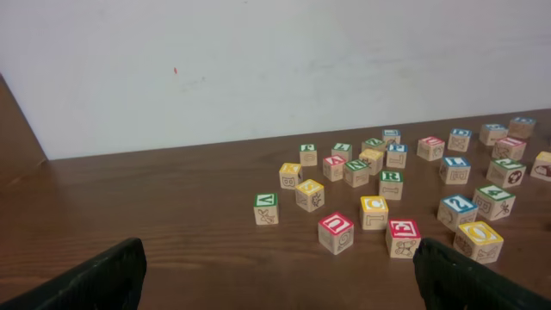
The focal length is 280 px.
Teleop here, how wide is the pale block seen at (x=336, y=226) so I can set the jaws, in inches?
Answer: 1.7 in
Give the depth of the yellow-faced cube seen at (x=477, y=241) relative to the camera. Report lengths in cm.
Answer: 27.7 cm
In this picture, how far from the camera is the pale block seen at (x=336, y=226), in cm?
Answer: 31.7 cm
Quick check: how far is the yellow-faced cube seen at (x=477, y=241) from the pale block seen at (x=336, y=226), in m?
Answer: 0.139 m
